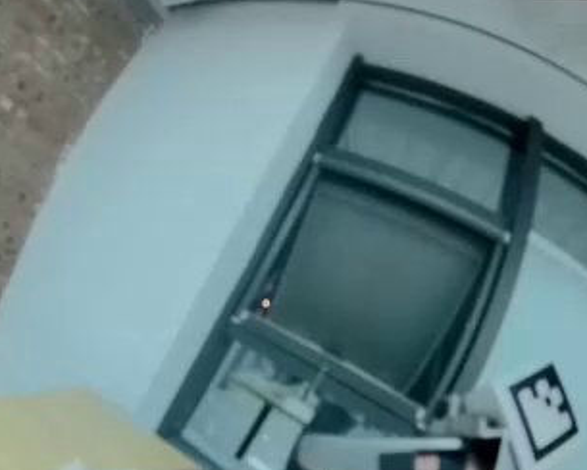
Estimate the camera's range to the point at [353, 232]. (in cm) 144 centimetres.
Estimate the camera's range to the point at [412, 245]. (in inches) 55 inches.
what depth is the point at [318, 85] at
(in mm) 1281 millimetres.
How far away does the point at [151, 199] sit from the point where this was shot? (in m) 1.10 metres.
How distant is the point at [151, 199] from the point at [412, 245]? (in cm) 116 centimetres.
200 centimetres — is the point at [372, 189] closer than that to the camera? Yes.
